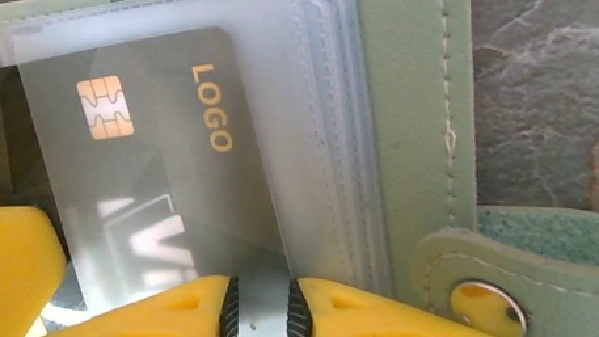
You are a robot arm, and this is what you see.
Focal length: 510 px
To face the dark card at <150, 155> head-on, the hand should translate 20 mm left and 27 mm up.
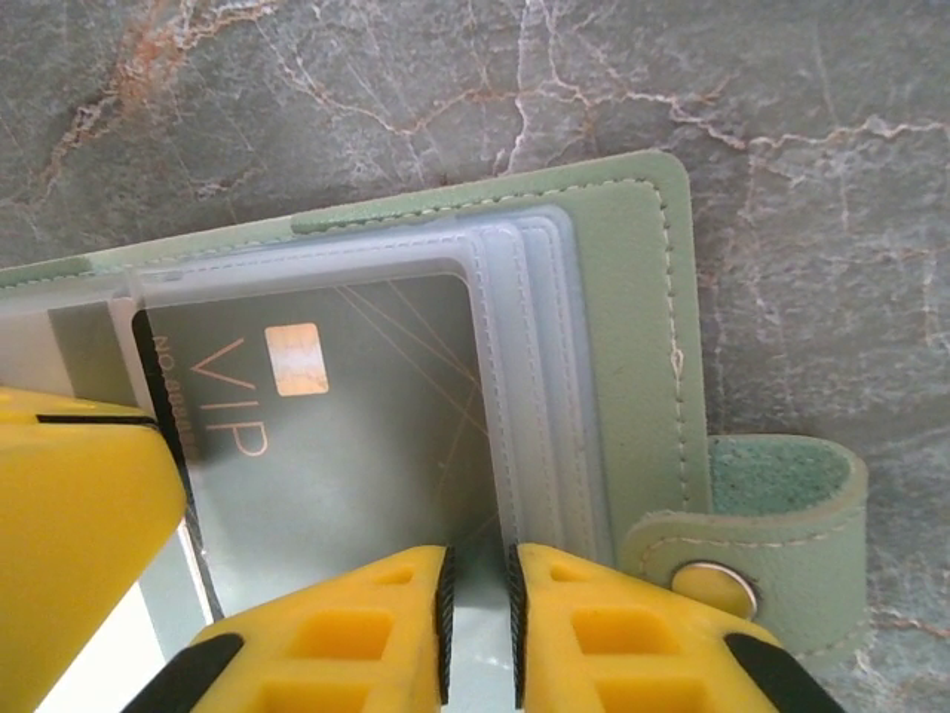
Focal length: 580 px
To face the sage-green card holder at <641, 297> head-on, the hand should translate 22 mm right and 44 mm up.
